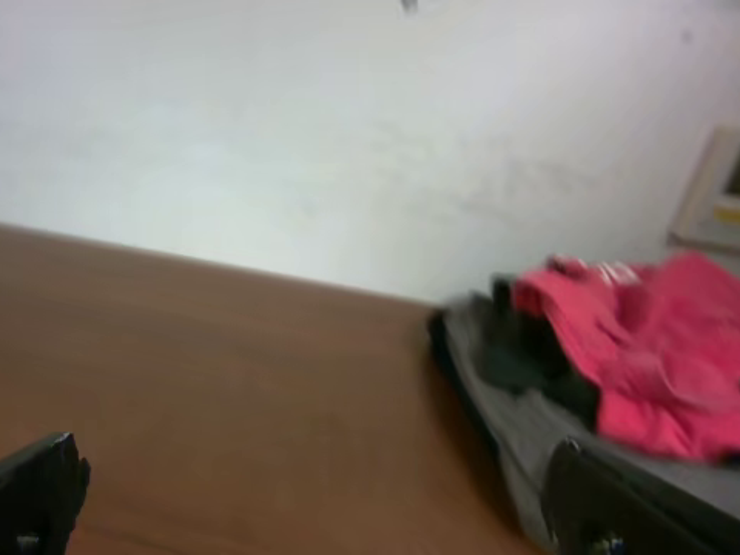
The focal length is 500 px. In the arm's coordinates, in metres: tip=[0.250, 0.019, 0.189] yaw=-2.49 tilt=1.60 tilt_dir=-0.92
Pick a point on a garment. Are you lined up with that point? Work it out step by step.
Garment: pixel (669, 332)
Where the gripper would land if it went straight down: below the image
Offset right in the image ≈ 0.286 m
Offset up in the image ≈ 0.261 m
Image right, in the arm's axes = (cos(yaw), sin(yaw)) = (cos(-2.49), sin(-2.49)) = (-0.795, -0.606)
Image up, in the arm's axes = (-sin(yaw), cos(yaw)) = (0.606, -0.795)
Move = offset right · image right + offset up · image up = 0.286 · (-0.795, -0.606) + 0.261 · (0.606, -0.795) = (-0.069, -0.381) m
New position = tip + move = (0.250, 0.019) + (-0.069, -0.381) = (0.181, -0.362) m
Length of the move = √((-0.069)² + (-0.381)²) = 0.387 m
Lined up (within 0.02 m)? 0.387 ≥ 0.02, so no
